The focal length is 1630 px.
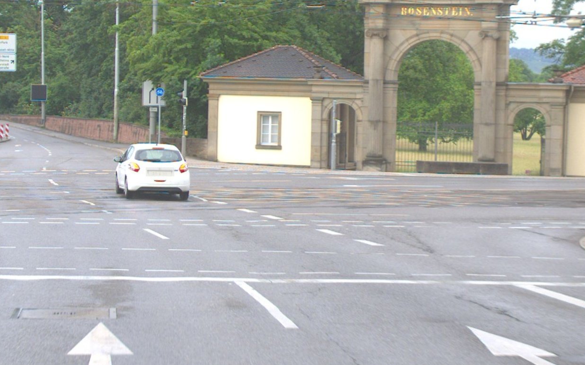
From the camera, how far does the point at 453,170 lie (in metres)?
64.0

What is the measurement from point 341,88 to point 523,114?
8311 millimetres

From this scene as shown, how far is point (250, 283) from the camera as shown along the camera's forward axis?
772 inches

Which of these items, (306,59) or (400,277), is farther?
(306,59)

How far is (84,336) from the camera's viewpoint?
1357cm

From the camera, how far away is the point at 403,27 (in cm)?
7312

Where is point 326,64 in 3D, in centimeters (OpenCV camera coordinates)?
(164, -556, 7721)

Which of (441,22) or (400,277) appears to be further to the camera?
(441,22)

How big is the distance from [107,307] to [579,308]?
5.02m

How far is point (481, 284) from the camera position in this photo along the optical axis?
20.5 metres

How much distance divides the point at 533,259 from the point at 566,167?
4602 cm

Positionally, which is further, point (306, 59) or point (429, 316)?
point (306, 59)

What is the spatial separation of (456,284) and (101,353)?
841cm

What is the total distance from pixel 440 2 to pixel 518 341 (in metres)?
59.2

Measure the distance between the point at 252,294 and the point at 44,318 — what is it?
3404mm

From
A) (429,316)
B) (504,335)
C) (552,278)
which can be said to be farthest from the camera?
(552,278)

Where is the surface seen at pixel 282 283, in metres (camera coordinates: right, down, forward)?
(-0.12, 1.22, 19.85)

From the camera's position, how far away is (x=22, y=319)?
14.8 m

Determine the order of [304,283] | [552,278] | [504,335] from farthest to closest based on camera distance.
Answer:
[552,278]
[304,283]
[504,335]

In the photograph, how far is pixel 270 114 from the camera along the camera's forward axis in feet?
253

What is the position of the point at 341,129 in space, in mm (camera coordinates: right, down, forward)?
(2244, -2410, 74655)

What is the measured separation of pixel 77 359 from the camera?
491 inches

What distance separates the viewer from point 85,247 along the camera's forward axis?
25.7m
